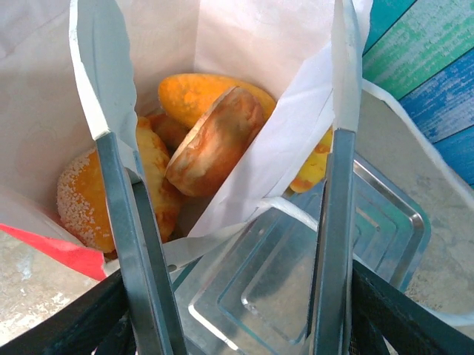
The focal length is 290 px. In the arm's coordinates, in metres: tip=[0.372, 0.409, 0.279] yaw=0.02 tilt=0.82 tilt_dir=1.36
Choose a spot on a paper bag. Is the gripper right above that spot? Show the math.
Paper bag: pixel (272, 44)
Going straight down, the gripper lands at: (190, 270)
Gap right in the picture ≈ 0.043 m
Gap up in the picture ≈ 0.166 m
Picture right, in the arm's axes = (cos(yaw), sin(yaw)) = (cos(0.02), sin(0.02)) = (1.000, 0.020)
Picture up, in the arm's axes = (-sin(yaw), cos(yaw)) = (-0.020, 1.000)
Move = gap right * picture right + gap up * picture up = 0.043 * (1.000, 0.020) + 0.166 * (-0.020, 1.000) = (0.040, 0.167) m
New position = tip + move = (0.372, 0.409) + (0.040, 0.167) = (0.412, 0.576) m
Length of the move = sqrt(0.040^2 + 0.167^2) = 0.172 m
Lined up (within 0.02 m)? 0.172 >= 0.02, so no
